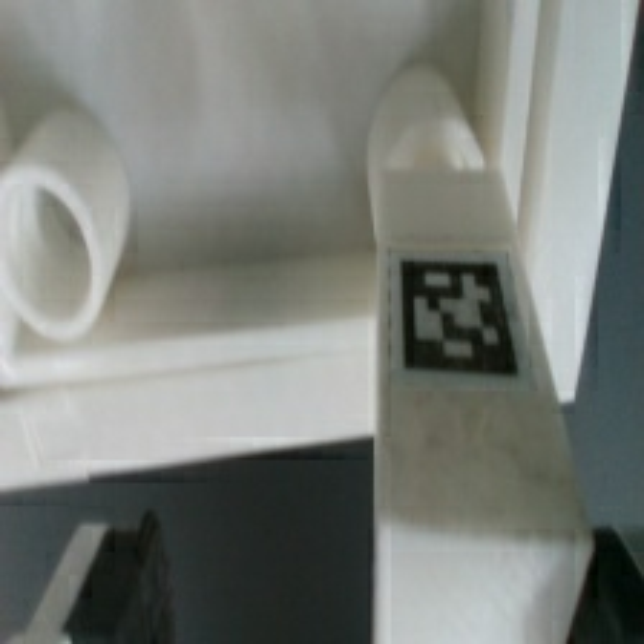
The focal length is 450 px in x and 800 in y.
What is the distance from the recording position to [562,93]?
124mm

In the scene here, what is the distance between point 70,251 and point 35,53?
0.036m

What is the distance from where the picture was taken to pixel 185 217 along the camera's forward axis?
0.160 meters

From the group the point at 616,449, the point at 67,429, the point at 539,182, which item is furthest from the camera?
the point at 616,449

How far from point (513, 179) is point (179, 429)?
11.5 centimetres

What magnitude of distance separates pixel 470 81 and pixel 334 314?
0.061 metres

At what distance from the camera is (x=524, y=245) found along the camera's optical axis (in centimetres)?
13.8

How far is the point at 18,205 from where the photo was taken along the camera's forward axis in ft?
0.442

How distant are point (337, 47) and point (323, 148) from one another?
19mm

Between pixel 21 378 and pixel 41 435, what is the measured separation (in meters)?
0.014

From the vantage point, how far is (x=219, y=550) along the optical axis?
0.687 ft

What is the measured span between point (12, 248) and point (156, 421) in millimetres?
51

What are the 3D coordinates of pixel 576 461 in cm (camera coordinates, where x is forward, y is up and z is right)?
(20.1, -3.6, 11.0)

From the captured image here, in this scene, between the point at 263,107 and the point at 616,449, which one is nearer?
the point at 263,107

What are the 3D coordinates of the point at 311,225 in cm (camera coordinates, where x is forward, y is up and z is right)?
(16.2, 1.8, -0.5)

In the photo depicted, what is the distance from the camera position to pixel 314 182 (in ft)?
0.517

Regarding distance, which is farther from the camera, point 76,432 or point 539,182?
point 76,432

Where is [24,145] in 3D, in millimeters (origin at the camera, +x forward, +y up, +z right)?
(135, 29, -90)

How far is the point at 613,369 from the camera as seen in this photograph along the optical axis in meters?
0.187

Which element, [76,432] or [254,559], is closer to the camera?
[76,432]

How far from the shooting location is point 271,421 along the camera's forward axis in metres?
0.154

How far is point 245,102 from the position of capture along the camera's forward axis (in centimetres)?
14.9

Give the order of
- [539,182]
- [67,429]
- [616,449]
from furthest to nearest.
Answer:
[616,449] > [67,429] > [539,182]
